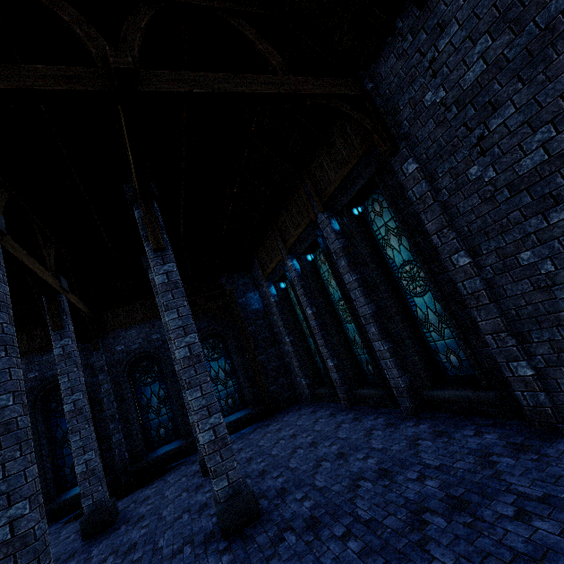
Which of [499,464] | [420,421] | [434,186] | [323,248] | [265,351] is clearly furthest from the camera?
[265,351]

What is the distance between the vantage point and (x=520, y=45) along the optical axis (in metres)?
3.65

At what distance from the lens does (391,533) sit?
3.67 meters

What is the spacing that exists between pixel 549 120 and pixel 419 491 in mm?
5318

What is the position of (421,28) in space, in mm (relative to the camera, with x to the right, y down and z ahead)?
(2256, -4115, 4646)

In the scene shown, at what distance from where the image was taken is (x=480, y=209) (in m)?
4.56

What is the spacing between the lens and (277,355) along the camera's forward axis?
1421 centimetres

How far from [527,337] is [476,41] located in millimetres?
4391

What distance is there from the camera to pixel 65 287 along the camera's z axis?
30.2 feet

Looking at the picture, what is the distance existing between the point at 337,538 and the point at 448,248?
4.82 metres

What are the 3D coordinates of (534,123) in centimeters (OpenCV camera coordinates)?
(327, -206, 373)

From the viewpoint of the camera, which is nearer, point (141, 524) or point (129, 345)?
point (141, 524)

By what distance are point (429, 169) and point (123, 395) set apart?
41.8 ft

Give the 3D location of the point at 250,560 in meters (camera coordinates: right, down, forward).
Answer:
(-0.46, 4.05, 4.17)

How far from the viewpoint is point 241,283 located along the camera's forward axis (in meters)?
14.9

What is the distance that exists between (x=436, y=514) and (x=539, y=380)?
2.57 meters

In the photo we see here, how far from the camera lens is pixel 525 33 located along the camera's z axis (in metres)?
3.59

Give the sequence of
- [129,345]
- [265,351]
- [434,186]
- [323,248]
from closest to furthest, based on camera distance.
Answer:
[434,186] < [323,248] < [129,345] < [265,351]

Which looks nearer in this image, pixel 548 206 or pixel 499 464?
pixel 548 206

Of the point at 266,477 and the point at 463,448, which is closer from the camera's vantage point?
the point at 463,448

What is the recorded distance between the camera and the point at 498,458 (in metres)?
4.29

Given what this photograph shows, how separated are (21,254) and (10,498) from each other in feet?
16.3

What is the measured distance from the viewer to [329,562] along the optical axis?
3.59 meters
